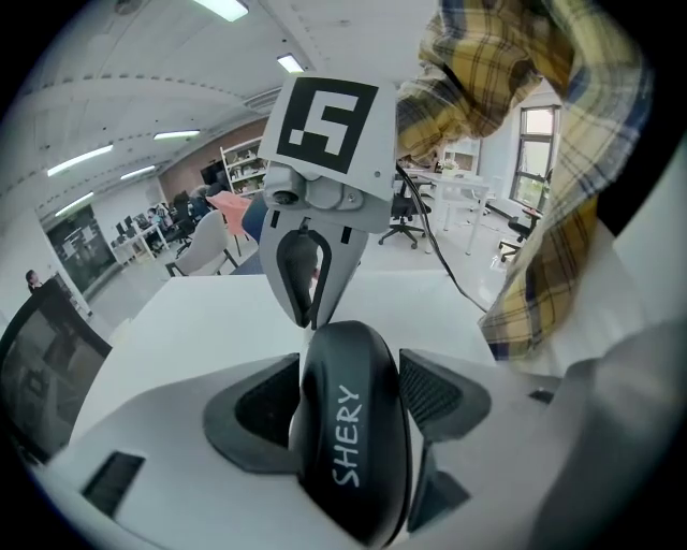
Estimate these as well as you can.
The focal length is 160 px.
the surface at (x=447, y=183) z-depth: 53.4 inches.
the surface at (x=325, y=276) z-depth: 5.1 inches.
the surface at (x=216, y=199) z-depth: 64.1 inches.
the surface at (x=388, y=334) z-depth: 6.8 inches.
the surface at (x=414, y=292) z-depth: 8.6 inches.
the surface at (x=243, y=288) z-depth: 9.7 inches.
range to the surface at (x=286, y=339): 6.8 inches.
